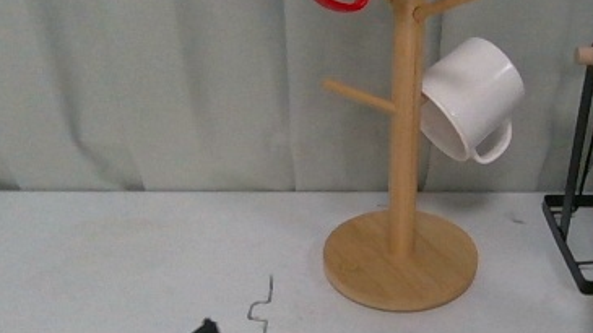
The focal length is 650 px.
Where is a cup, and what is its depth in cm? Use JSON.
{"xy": [471, 88], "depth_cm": 46.3}
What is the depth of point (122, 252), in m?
0.55
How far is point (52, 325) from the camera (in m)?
0.47
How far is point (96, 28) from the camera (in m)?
0.52
